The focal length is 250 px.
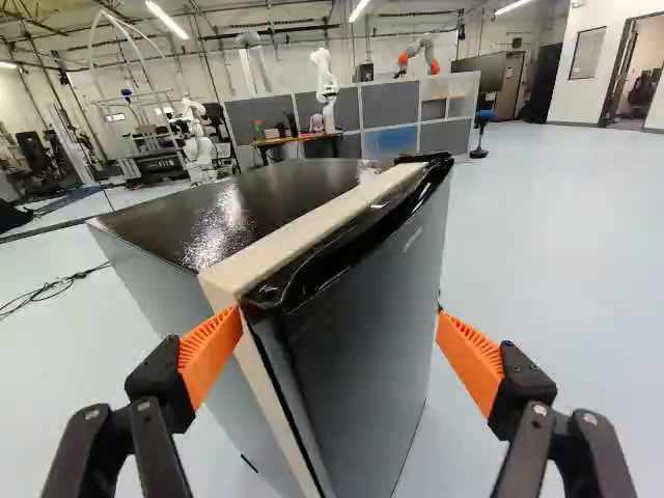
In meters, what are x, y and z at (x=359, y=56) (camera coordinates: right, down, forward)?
(0.445, -5.740, 6.796)

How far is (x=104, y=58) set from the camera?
513.9 centimetres

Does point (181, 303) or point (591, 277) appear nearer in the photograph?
point (181, 303)

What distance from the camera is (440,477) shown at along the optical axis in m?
0.683

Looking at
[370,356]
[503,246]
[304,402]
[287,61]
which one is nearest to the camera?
[304,402]

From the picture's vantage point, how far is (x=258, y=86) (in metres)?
3.524

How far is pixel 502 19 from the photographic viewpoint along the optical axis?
655.1 centimetres

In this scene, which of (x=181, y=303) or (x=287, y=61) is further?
(x=287, y=61)

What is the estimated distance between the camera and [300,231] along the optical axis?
24.3 centimetres

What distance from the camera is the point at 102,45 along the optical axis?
4.964m

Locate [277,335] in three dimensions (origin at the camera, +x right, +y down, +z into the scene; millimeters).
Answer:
(-46, 52, 174)

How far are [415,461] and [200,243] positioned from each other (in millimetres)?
847

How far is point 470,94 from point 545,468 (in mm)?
4472

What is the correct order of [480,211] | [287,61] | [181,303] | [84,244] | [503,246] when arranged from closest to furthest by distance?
[181,303]
[503,246]
[480,211]
[84,244]
[287,61]

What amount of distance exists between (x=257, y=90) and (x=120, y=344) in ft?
12.141

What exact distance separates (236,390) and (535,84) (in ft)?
32.310

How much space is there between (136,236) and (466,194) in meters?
2.947

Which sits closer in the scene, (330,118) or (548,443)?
(548,443)

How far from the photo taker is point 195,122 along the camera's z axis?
2231 mm

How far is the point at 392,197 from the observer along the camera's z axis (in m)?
0.324

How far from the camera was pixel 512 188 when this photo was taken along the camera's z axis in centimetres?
270.2

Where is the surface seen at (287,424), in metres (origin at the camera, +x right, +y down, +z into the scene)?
(-0.060, 0.178, 0.268)

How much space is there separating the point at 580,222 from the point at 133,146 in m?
8.475
